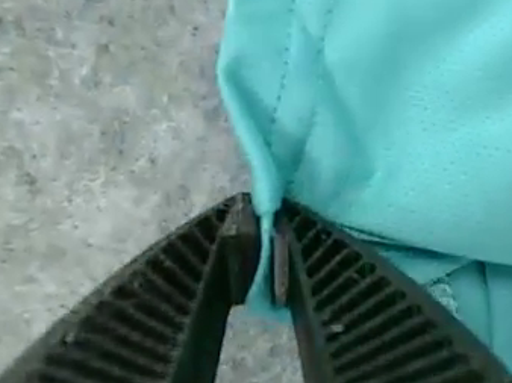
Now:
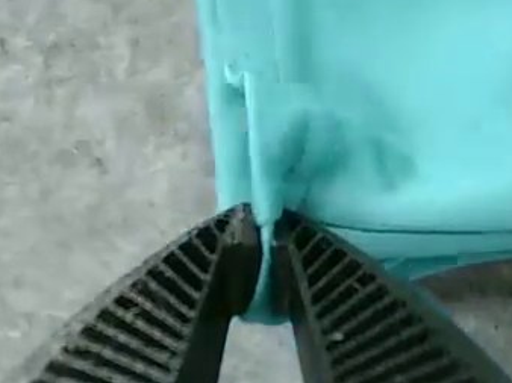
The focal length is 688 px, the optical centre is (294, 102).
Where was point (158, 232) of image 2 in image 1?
[87, 275]
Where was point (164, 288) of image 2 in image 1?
on the gripper
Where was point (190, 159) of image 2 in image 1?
[143, 204]
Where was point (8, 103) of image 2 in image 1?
out of view
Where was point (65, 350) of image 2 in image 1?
on the gripper
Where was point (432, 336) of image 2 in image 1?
on the gripper
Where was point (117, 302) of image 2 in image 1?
on the gripper
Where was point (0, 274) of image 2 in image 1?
out of view
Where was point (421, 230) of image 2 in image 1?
out of view
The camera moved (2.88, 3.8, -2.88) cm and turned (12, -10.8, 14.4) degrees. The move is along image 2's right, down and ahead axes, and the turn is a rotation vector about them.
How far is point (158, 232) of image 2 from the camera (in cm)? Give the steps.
In image 1: (87, 275)
Lens distortion: small
Without the rotation = (87, 275) rotated by (-12, 10.8, -14.4) degrees = (280, 463)
Parallax in y = 463 - 232 = 231 px
Pixels from centre = 463 - 102 = 361 px
Depth = (focal length * move down - pixels from centre * move ahead) / parallax = (688 * 3.8 - 361 * (-2.88)) / 231 = (2614.4 - (-1039.68)) / 231 = 3654.08 / 231 = 15.8 cm
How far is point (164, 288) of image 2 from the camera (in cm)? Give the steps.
In image 1: it moves with the camera, so can't triangulate
Depth: about 10.3 cm
